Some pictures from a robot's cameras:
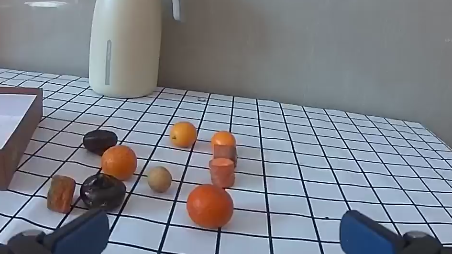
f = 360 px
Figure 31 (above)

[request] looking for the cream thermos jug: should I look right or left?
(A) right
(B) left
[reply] (B)
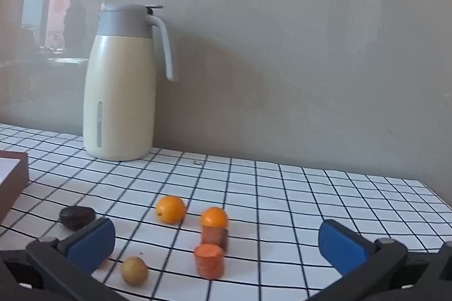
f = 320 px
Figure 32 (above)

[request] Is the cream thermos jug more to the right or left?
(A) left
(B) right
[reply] (A)
